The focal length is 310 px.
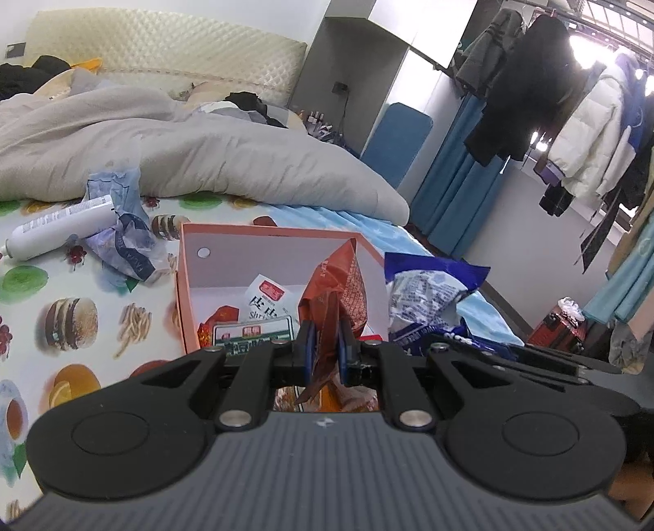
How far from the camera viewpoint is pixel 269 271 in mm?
498

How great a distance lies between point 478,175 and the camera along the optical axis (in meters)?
1.97

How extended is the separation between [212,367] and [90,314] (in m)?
0.38

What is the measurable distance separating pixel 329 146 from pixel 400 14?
3.647 feet

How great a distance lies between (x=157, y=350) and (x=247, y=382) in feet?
1.11

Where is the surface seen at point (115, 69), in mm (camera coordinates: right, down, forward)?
(-1164, -1036, 1142)

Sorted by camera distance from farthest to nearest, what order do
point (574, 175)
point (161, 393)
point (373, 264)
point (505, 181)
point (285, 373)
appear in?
point (505, 181)
point (574, 175)
point (373, 264)
point (285, 373)
point (161, 393)

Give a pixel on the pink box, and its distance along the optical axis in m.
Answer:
[262,262], 0.482 m

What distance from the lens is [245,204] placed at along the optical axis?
722 mm

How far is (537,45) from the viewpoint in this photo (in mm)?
844

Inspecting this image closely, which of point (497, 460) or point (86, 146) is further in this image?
point (86, 146)

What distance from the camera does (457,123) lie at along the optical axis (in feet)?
6.64

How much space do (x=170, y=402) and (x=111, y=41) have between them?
192.0cm

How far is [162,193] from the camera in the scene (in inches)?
23.99

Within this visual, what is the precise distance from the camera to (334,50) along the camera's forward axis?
5.658ft

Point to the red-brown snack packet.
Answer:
(337, 294)

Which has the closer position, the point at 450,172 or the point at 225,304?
the point at 225,304

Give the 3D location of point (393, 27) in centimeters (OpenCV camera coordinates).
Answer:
(37.6, -130.4, 134.7)

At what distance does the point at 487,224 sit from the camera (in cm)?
207.9
